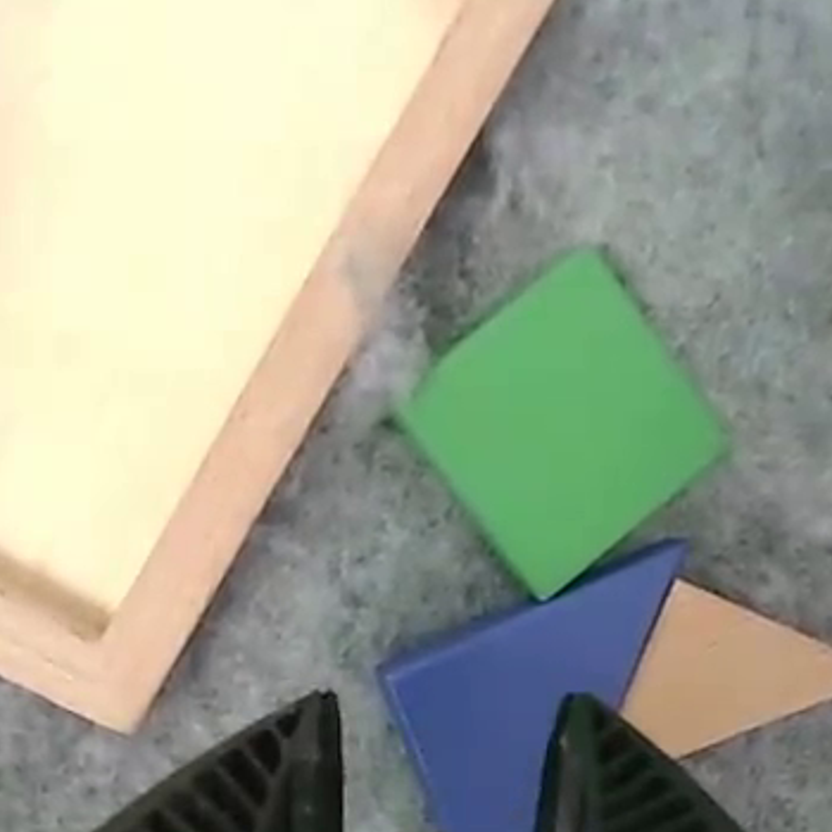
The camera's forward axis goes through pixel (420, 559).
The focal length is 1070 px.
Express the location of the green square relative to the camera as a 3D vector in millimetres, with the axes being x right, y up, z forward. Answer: [21, 19, 151]
